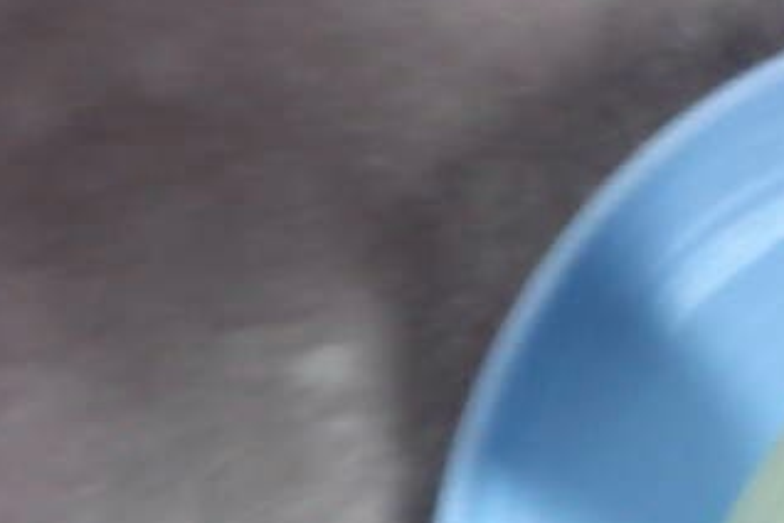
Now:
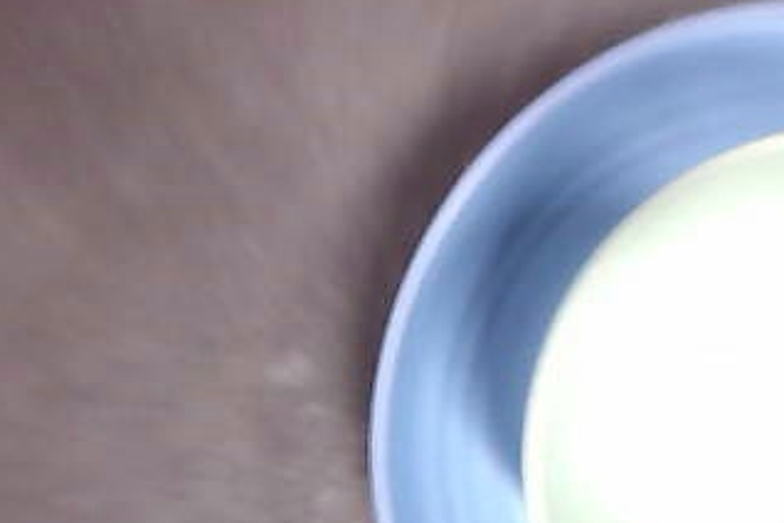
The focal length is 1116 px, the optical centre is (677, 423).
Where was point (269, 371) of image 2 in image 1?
[290, 365]
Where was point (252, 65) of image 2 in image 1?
out of view
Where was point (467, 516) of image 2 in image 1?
out of view
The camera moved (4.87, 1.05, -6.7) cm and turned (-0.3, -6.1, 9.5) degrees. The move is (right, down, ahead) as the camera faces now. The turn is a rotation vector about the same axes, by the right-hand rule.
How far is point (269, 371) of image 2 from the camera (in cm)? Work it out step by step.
Same point in image 1: (290, 365)
Lens distortion: small
Without the rotation = (290, 365) rotated by (0.3, 6.1, -9.5) degrees = (414, 414)
Parallax in x = 414 − 269 = 145 px
Pixels from centre = 414 − 677 = -263 px
Depth = (focal length × move right − pixels from centre × move ahead) / parallax = (1116 × 4.87 − (-263) × (-6.7)) / 145 = (5434.92 − 1762.1) / 145 = 3672.82 / 145 = 25.3 cm
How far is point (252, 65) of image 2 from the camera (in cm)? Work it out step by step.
Same point in image 1: out of view, so can't triangulate
Depth ≈ 25.0 cm
